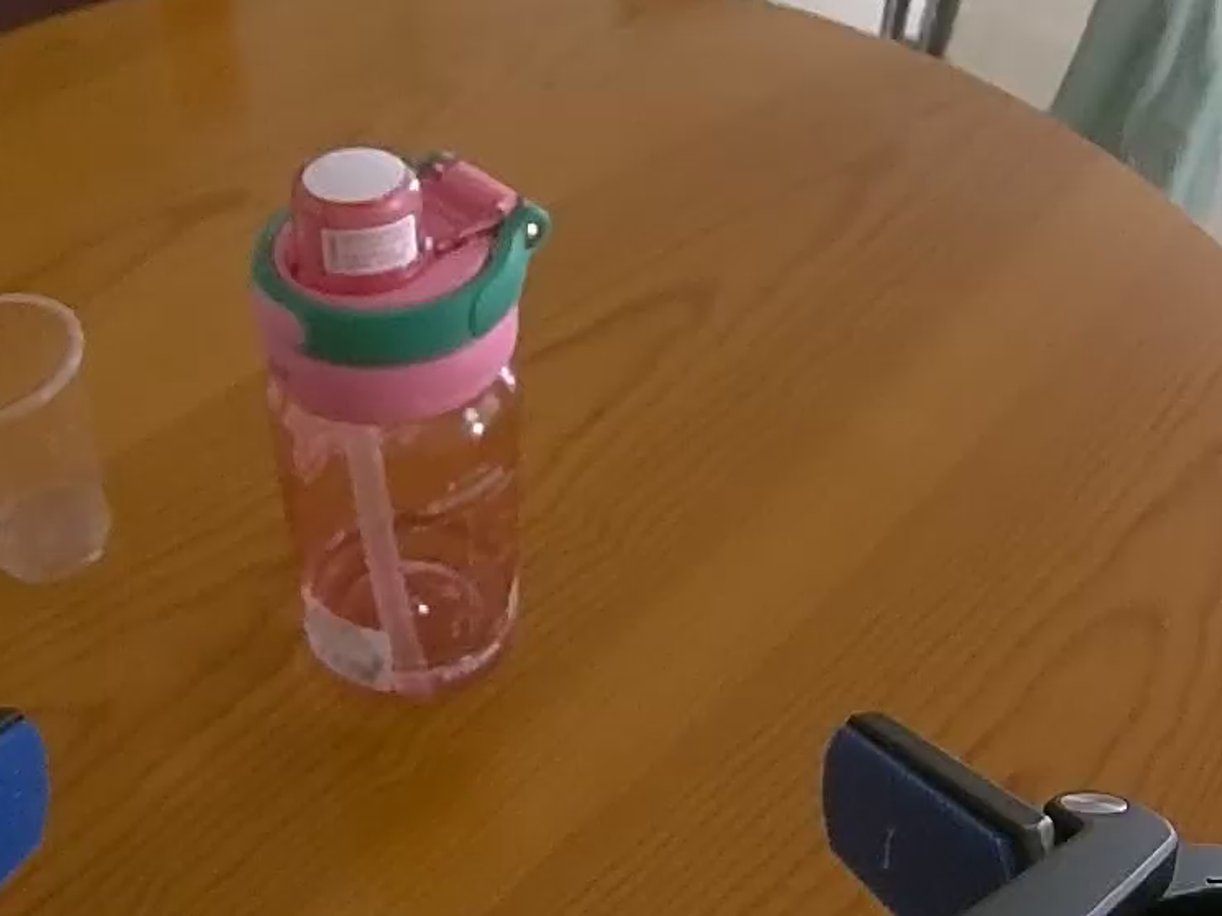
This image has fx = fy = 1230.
the pink bottle z distance from camera: 29.1 cm
the pink bottle grasp width: 6.7 cm
